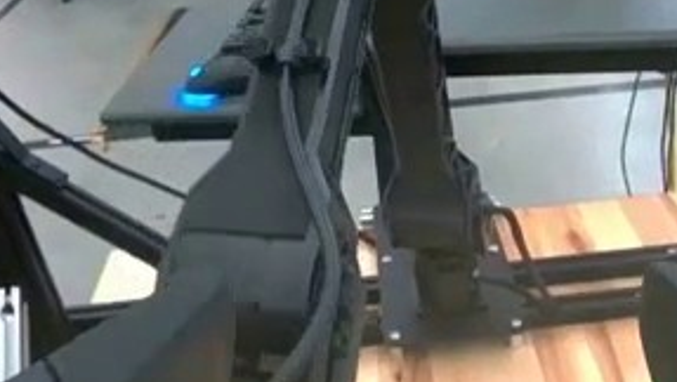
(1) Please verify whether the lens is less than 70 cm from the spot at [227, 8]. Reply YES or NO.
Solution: NO
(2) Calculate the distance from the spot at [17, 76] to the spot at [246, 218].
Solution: Estimated: 349 cm.
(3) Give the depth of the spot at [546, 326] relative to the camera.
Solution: I'd estimate 69 cm.
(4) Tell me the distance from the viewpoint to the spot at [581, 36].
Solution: It's roughly 88 cm from the lens.
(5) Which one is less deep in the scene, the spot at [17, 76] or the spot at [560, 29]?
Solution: The spot at [560, 29], it seems.
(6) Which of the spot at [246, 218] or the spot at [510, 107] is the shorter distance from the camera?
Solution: It's the spot at [246, 218].
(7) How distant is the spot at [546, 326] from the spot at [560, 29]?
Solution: About 38 cm apart.
